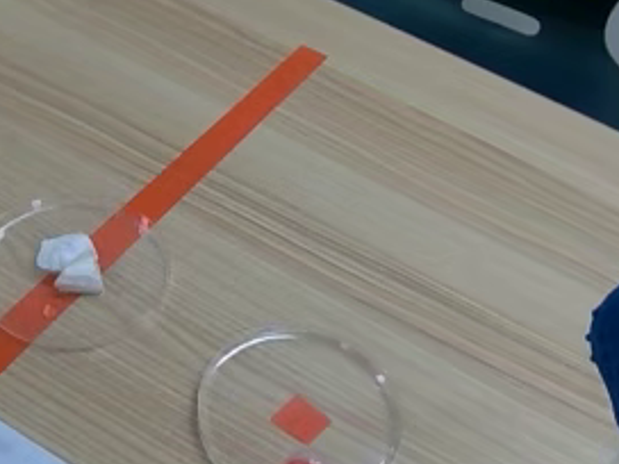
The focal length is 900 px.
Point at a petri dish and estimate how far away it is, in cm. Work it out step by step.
Pixel: (285, 392)
Edges: (199, 419), (399, 419)
Size in the image = 399 - 199 = 200 px
Physical size ~ 9.1 cm
Distance = focal length * physical size / size in the image = 900 * 9.1 / 200 = 41.0 cm
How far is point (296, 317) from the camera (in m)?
0.44
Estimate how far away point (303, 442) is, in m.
0.39
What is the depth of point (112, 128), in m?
0.50
